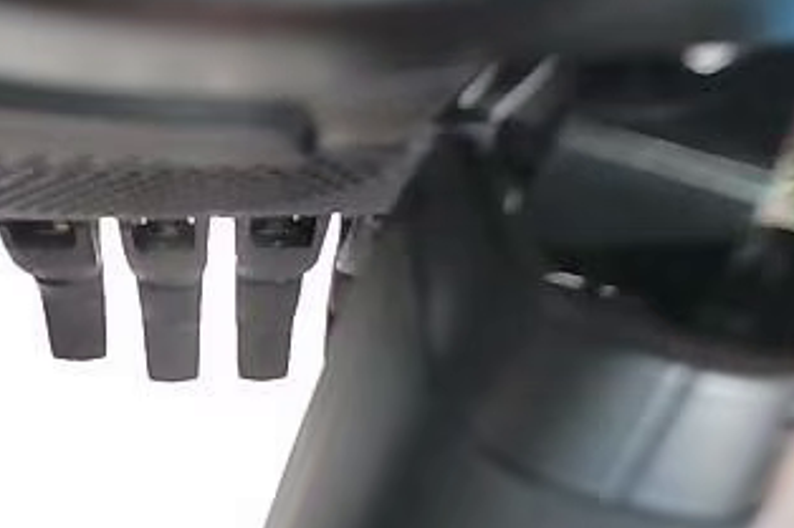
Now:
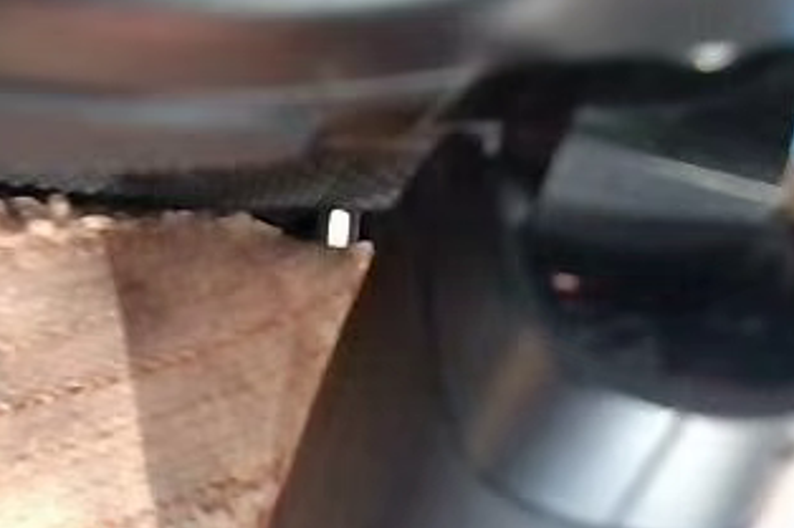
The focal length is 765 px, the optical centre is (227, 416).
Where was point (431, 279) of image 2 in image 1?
on the gripper
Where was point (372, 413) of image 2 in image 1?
on the gripper
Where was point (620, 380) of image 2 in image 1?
on the gripper
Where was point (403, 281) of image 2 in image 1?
on the gripper
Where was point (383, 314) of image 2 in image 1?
on the gripper
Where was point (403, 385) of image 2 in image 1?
on the gripper
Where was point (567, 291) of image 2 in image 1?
on the gripper
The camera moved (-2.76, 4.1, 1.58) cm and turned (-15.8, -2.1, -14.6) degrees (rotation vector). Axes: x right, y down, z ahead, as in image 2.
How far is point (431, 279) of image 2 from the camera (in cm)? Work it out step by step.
Match in image 1: it moves with the camera, so can't triangulate
Depth by eye: about 5.7 cm
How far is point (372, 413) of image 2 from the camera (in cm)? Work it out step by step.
Match in image 1: it moves with the camera, so can't triangulate
Depth by eye: about 6.5 cm
